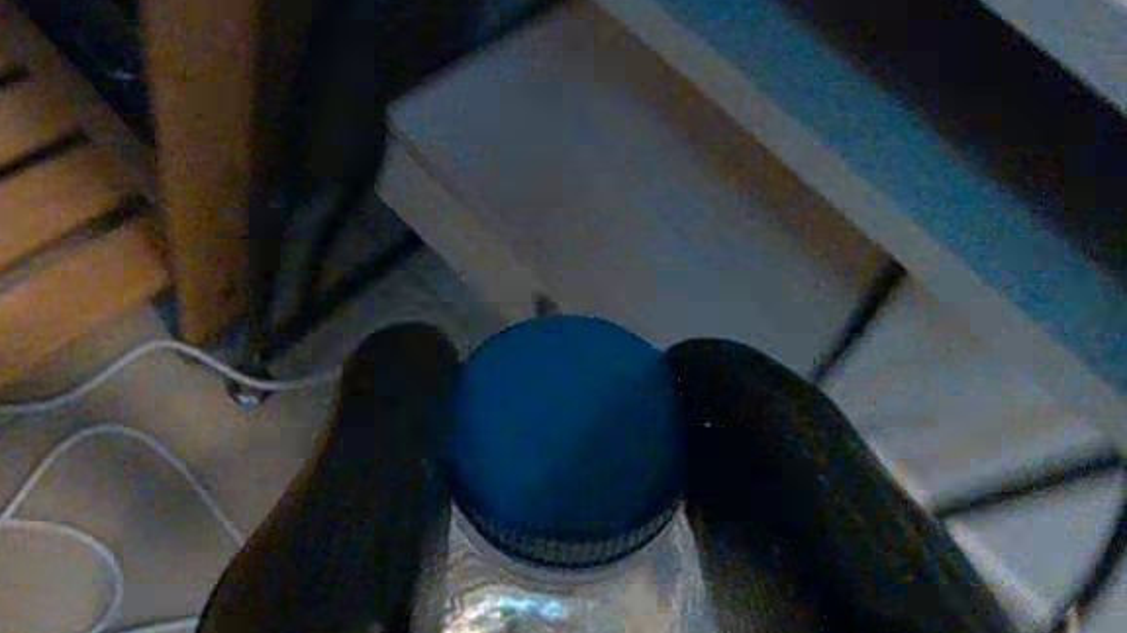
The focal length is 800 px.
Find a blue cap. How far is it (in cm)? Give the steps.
Position in the image: (563, 430)
Edges: (566, 316), (566, 567)
Size in the image = 567 - 316 = 251 px
Real size ≈ 2.8 cm
Distance = focal length × real size / size in the image = 800 × 2.8 / 251 = 8.9 cm
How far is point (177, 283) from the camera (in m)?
0.583
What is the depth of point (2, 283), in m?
0.576
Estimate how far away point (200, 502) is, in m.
0.668
